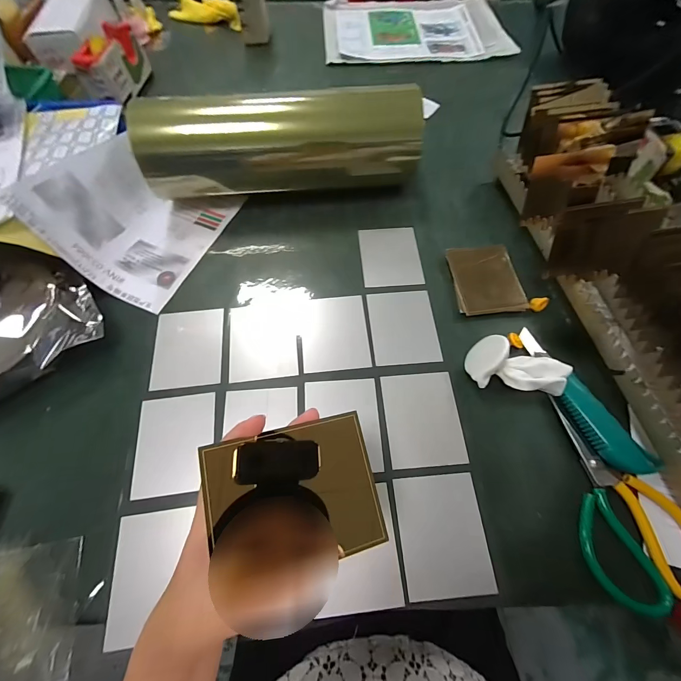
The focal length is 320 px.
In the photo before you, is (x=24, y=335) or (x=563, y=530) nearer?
(x=563, y=530)

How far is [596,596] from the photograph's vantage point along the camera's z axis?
0.28 meters

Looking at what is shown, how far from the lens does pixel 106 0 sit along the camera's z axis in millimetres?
652

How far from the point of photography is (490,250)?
0.43 m

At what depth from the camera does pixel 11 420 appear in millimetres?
339

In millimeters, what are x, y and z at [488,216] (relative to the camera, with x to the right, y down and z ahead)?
(217, -182, 470)

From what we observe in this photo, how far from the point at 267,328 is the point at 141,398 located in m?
0.16

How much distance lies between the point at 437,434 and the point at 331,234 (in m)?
0.30

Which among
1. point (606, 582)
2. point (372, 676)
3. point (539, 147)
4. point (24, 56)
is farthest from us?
point (24, 56)

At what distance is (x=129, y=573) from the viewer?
299mm

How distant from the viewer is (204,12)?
0.69m

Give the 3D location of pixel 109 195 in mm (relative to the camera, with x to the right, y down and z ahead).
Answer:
(-311, -195, 429)

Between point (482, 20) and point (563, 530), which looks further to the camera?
point (482, 20)

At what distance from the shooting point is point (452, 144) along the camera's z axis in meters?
0.54

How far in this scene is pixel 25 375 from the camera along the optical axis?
13.96 inches

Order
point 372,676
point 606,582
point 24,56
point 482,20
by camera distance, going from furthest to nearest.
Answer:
point 482,20
point 24,56
point 372,676
point 606,582

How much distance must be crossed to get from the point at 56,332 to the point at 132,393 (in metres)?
0.11

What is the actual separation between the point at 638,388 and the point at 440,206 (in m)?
0.33

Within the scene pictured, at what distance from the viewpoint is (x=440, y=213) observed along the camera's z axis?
0.47 meters

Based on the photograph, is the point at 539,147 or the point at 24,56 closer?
the point at 539,147

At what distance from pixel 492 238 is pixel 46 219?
556 mm

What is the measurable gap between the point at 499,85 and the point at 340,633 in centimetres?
87.3

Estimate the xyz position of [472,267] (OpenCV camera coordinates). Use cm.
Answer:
(17.4, -9.7, 42.0)
